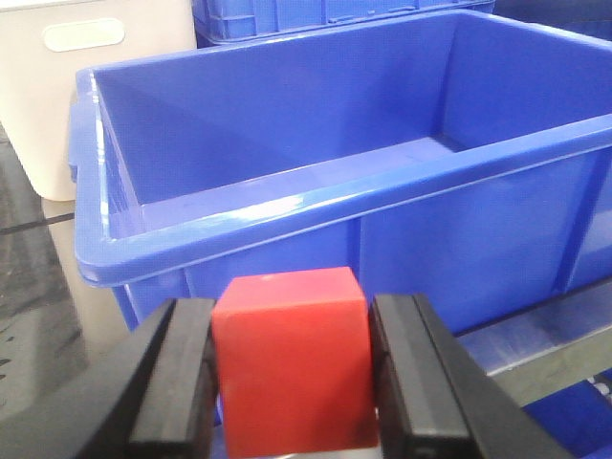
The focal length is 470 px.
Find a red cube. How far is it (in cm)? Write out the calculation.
Position in the image: (292, 363)
Edges: (217, 371), (371, 358)
Span in pixels = √((371 − 217)² + (371 − 358)²) = 155 px
Real span ≈ 3.4 cm
Distance from the camera = focal length × real span / span in pixels = 470 × 3.4 / 155 = 10.3 cm
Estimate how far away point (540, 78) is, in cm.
50.7
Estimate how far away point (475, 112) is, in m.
0.608
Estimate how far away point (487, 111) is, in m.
0.589
